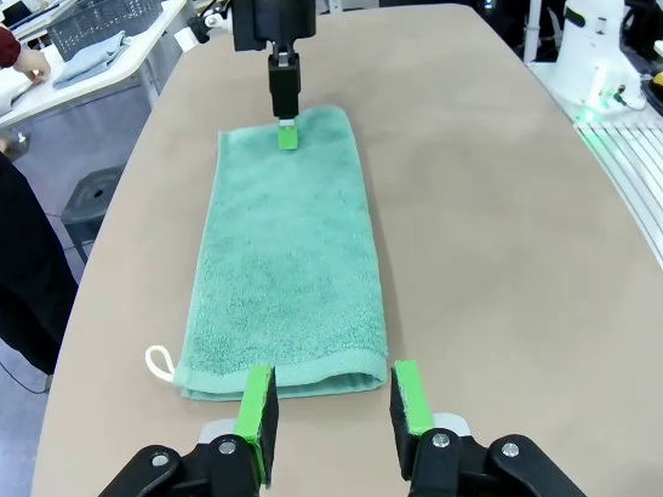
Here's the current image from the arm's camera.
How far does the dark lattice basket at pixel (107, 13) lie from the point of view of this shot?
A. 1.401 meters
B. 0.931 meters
B
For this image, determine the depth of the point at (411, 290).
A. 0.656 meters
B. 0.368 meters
B
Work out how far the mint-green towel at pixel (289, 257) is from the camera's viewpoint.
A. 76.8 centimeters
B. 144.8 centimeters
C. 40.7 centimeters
C
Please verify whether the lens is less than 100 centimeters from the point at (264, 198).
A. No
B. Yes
B
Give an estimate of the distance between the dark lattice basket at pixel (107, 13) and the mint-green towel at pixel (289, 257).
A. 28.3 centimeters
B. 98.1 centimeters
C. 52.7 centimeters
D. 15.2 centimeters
B
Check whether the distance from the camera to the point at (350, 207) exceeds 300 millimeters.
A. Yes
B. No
A
